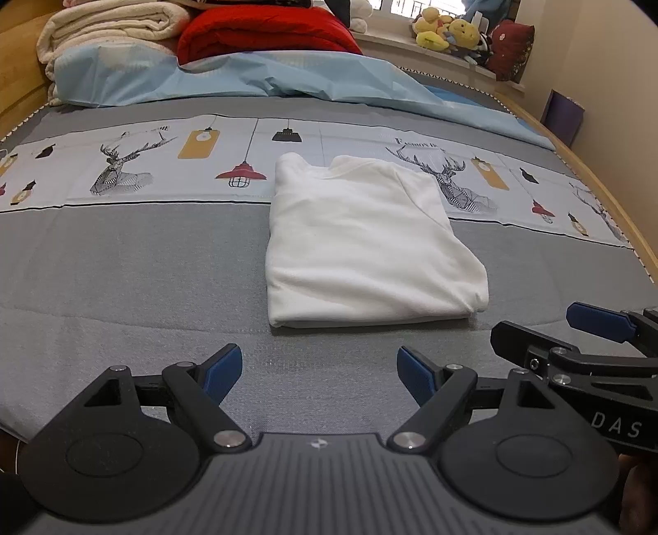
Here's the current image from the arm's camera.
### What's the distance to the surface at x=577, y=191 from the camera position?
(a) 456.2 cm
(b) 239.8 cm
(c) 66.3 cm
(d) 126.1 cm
c

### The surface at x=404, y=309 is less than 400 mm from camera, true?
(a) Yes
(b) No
a

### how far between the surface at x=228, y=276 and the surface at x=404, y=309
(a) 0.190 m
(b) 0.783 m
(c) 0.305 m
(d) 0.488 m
a

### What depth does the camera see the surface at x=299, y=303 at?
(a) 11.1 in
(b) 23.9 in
a

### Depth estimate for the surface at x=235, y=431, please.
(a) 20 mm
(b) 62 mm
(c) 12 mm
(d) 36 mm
b

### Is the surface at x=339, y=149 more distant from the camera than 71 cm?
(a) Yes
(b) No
b

